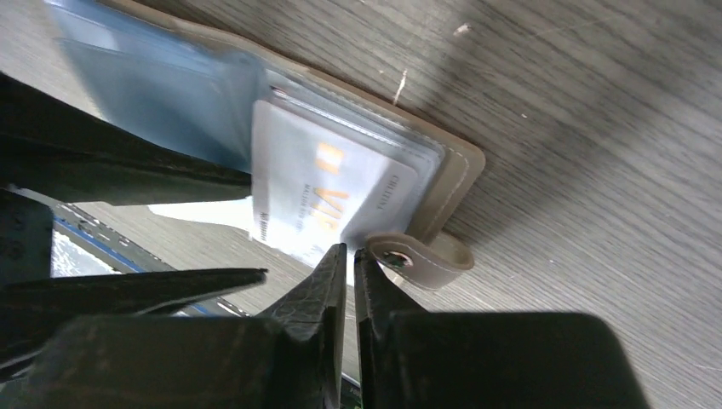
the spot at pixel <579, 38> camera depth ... 76 mm.
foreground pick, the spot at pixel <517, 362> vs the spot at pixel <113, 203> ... The spot at pixel <517, 362>.
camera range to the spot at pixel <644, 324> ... 125 mm.
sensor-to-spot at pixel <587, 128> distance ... 87 mm.
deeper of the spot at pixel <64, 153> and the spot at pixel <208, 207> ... The spot at pixel <208, 207>.
